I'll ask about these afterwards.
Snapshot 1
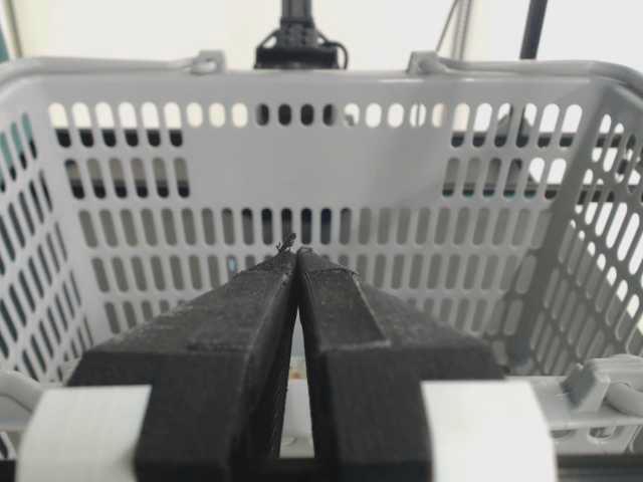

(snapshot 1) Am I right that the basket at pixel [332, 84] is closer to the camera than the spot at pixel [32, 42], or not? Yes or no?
yes
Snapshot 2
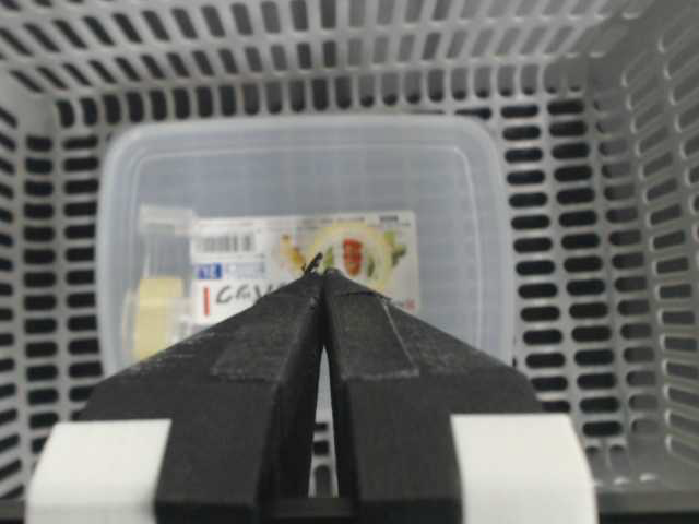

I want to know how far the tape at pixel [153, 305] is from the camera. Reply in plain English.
Looks like 317 millimeters.
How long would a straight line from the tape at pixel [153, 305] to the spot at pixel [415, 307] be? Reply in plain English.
The distance is about 128 millimeters.
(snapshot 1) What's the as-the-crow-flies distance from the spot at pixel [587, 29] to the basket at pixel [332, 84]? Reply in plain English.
Estimated: 1122 millimeters.
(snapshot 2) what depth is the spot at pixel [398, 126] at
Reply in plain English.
I'd say 363 millimeters.
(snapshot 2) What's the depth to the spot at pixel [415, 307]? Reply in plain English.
Close to 350 millimeters.
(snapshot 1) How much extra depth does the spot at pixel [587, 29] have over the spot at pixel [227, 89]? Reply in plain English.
I'd say 909 millimeters.
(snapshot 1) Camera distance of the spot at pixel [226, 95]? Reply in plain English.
Around 447 millimeters.
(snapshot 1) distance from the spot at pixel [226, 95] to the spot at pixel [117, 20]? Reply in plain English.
937 millimeters or so.
